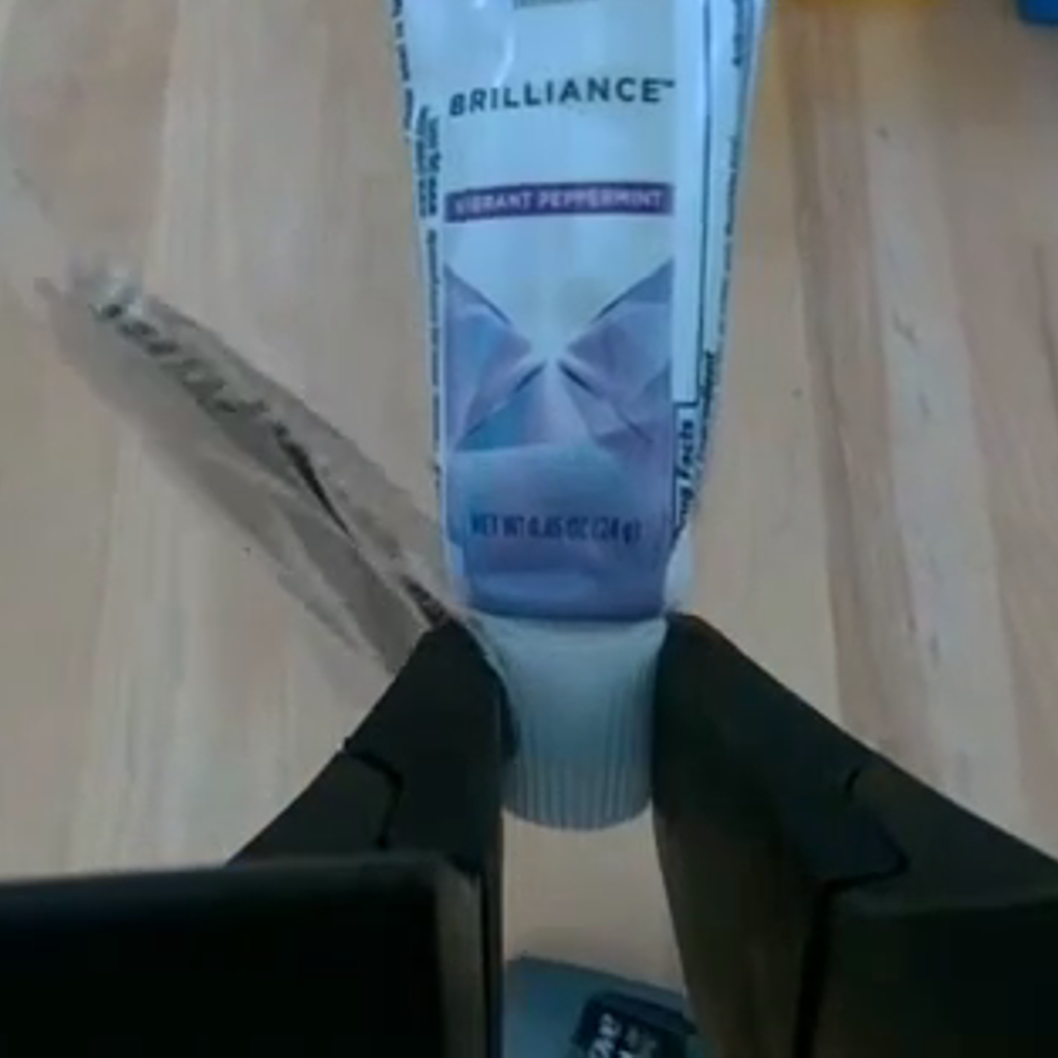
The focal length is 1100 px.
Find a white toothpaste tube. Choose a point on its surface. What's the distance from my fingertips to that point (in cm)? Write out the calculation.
Where the fingertips would meet: at (577, 656), depth ~ 11.0 cm
White toothpaste tube: at (562, 285), depth ~ 8.8 cm
Ahead = object depth - fingertip depth = 8.8 - 11.0 = -2.2 cm
Right of the fingertips ~ -0.3 cm
Down from the fingertips ~ -3.3 cm
Distance = sqrt(ahead**2 + right**2 + down**2) = sqrt((-2.2)**2 + (-0.3)**2 + (-3.3)**2) = 4.0 cm
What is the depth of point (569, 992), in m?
0.233
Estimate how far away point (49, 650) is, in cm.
26.6
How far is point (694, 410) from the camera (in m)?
0.091
